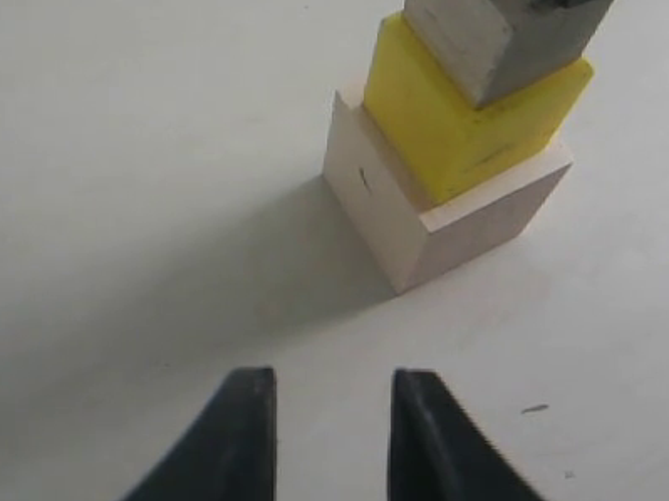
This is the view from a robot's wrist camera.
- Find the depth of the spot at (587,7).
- It's 27.1 cm away.
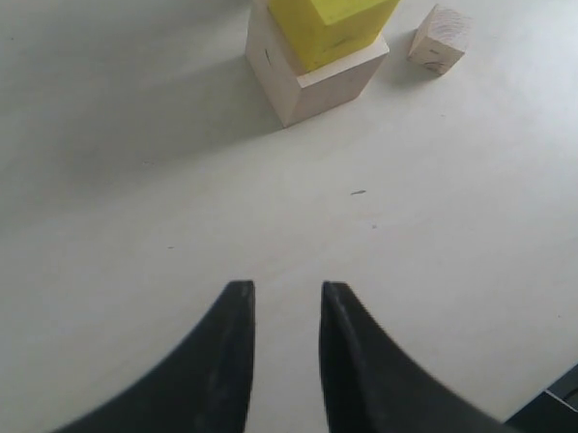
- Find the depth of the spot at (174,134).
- It's 39.7 cm away.
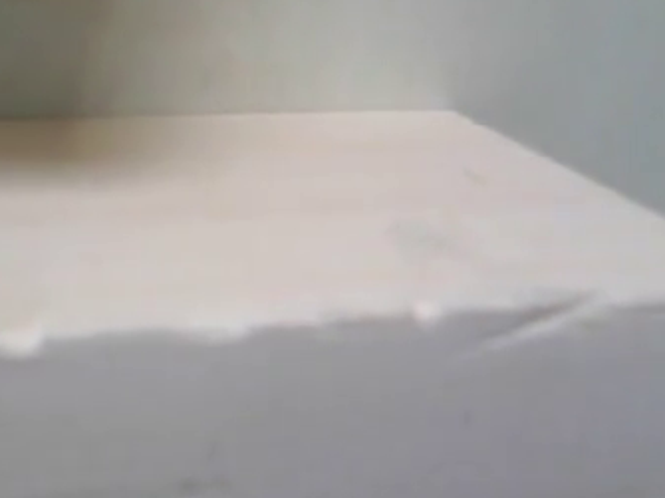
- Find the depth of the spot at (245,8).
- It's 14.2 cm away.
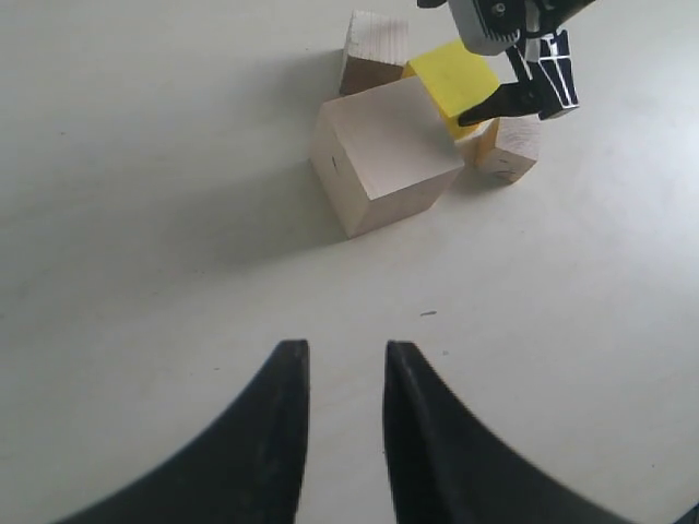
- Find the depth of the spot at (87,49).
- It's 45.5 cm away.
